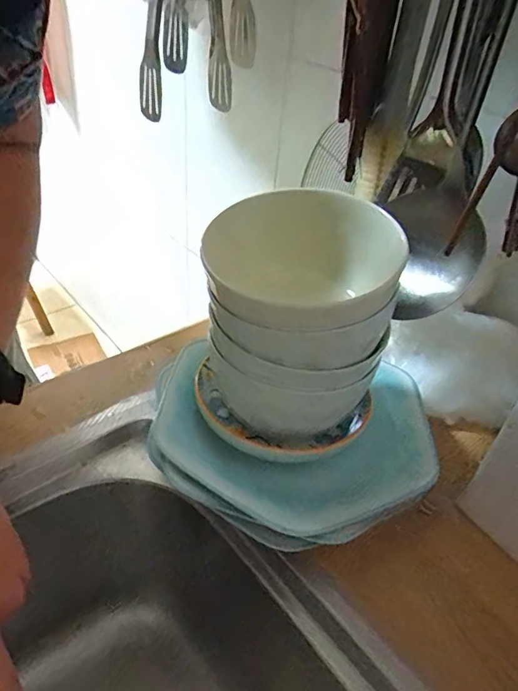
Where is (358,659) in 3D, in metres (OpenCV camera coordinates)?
(0.058, 0.182, 0.281)

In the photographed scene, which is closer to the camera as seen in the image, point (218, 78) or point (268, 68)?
point (218, 78)

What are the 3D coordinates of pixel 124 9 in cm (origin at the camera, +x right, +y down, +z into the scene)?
(-35.6, -89.0, 128.5)

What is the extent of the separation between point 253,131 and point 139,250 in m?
0.679

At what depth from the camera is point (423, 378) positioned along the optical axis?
438 mm

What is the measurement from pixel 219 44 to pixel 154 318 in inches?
37.08

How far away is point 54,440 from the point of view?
1.280ft

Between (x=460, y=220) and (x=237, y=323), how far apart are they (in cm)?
17.3

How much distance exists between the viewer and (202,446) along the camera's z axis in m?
0.329

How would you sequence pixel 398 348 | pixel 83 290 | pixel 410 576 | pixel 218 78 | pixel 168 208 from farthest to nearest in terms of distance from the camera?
1. pixel 83 290
2. pixel 168 208
3. pixel 218 78
4. pixel 398 348
5. pixel 410 576

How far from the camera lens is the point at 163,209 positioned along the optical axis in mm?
1248

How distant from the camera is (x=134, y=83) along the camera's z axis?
4.393ft

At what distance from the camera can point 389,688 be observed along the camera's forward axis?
26.8 cm

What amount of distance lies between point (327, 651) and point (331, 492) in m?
0.091

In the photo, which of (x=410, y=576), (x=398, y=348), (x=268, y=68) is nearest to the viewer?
(x=410, y=576)

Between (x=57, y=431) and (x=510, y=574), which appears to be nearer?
(x=510, y=574)

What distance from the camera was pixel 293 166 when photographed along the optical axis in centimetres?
71.4

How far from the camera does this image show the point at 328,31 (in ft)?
1.787

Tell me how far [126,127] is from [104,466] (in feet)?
3.949

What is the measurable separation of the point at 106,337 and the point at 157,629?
4.194ft

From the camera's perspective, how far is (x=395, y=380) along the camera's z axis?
0.405 metres

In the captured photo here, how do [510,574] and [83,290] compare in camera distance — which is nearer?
[510,574]

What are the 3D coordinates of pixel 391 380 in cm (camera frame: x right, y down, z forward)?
(11.1, 2.9, 40.6)
